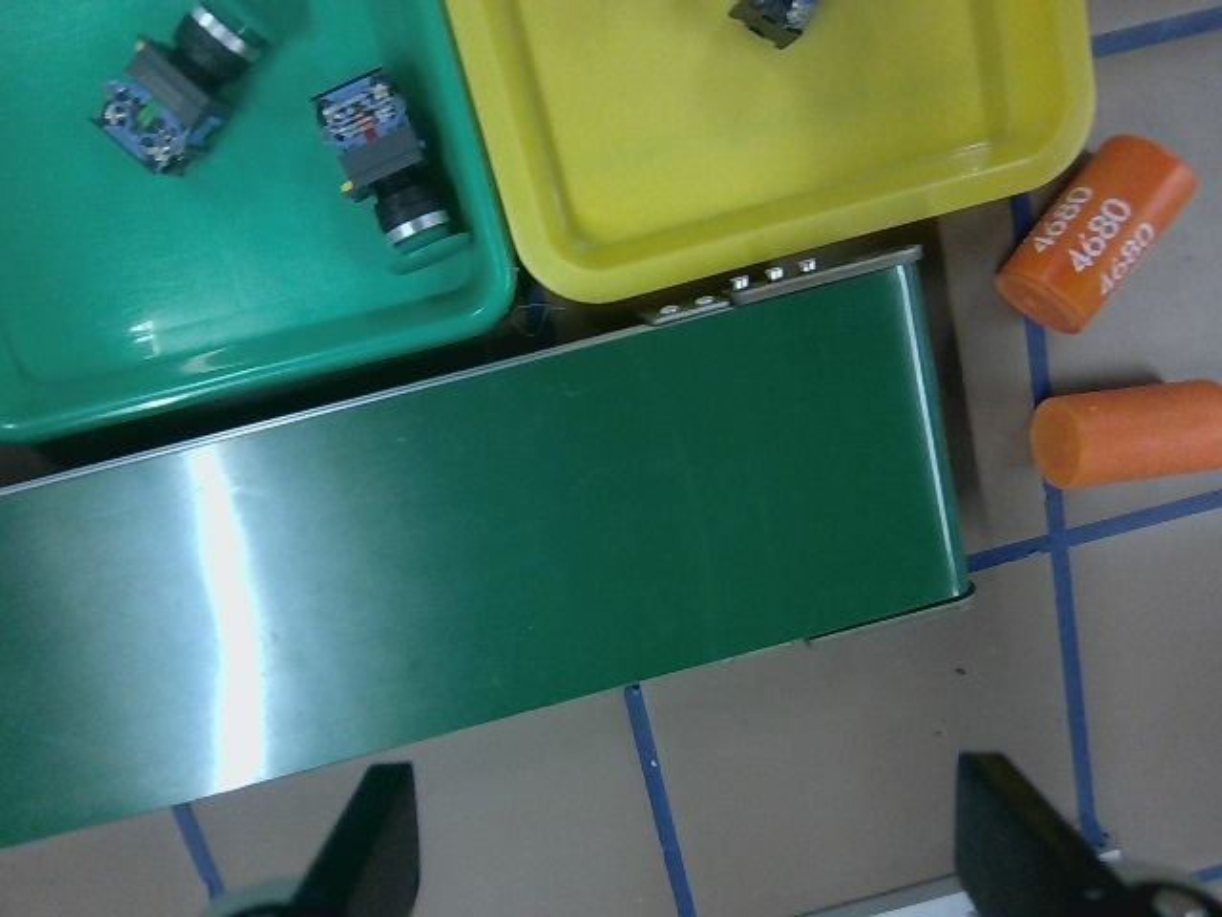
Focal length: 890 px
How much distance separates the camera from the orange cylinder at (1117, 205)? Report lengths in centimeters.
I'd estimate 38.9 cm.
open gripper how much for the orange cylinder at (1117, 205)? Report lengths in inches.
1.8 in
